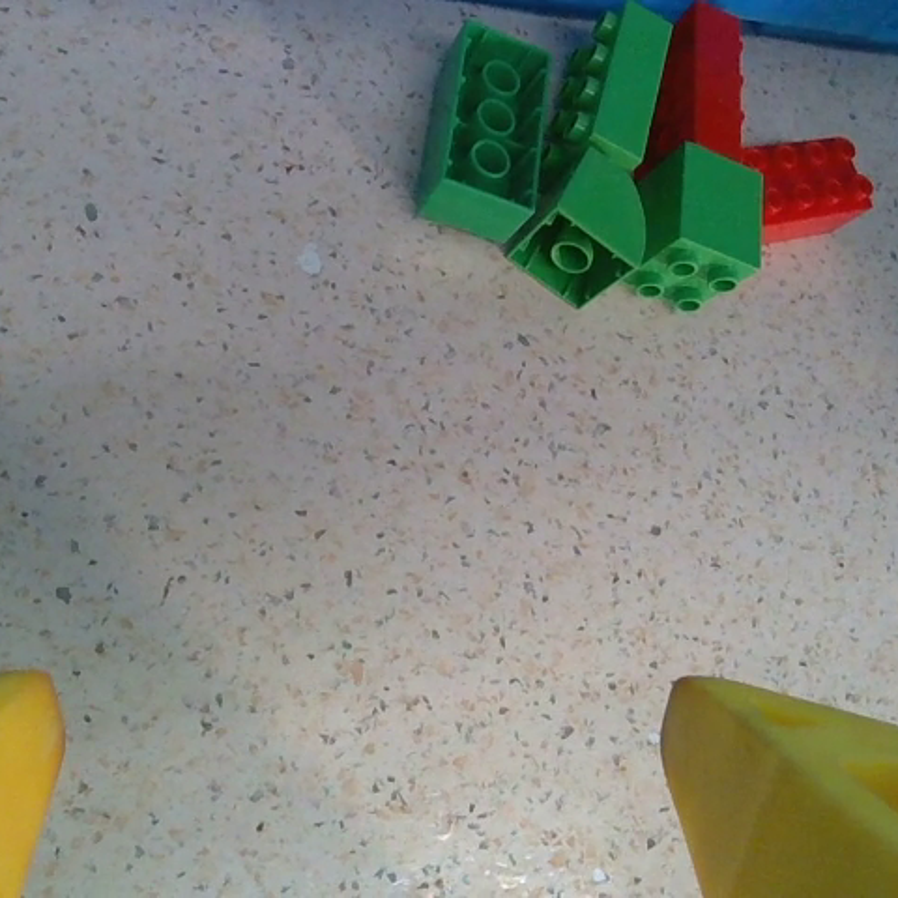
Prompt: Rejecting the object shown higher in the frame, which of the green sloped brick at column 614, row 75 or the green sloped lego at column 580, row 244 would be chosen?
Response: the green sloped lego

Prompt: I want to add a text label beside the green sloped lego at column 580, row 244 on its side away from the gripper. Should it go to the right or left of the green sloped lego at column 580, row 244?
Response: right

